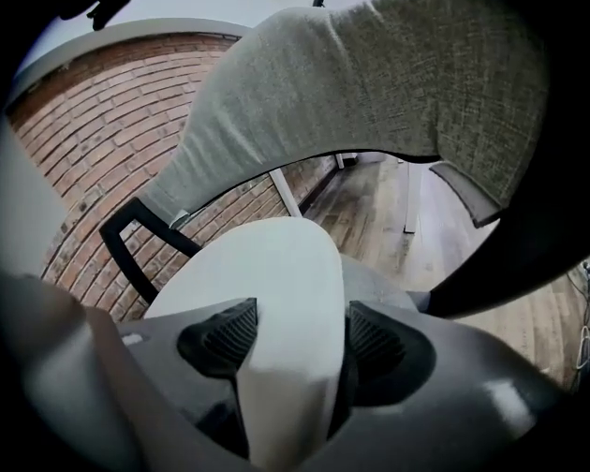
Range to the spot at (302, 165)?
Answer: The depth is 1088 mm.
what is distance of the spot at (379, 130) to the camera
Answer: About 90 mm.
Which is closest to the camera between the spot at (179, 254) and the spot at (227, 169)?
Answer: The spot at (227, 169), it seems.
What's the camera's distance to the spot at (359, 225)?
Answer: I'd say 796 mm.
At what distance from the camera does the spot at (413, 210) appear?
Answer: Looks like 517 mm.
